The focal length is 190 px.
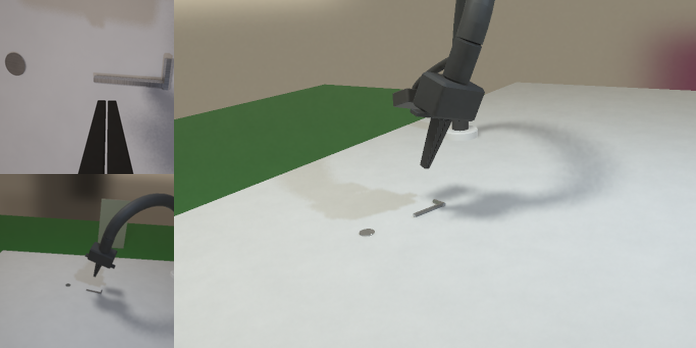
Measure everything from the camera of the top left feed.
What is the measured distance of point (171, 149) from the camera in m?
0.18

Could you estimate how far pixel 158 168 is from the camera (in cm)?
18.7

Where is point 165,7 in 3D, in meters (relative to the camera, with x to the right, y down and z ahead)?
(0.062, -0.063, 0.145)

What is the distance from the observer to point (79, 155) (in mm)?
218

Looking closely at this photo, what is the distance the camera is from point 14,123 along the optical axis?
0.24m

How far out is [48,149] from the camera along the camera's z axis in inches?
9.13

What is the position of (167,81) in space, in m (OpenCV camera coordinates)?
(0.068, -0.005, 0.154)

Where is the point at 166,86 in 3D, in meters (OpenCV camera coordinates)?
(0.069, -0.001, 0.155)

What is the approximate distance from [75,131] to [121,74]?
0.276ft

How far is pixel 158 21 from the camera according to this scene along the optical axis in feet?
0.49

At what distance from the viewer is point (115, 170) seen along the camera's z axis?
6.1cm

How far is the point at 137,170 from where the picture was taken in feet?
0.65

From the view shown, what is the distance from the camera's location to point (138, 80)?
16.4cm

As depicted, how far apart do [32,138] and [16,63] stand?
0.09 m
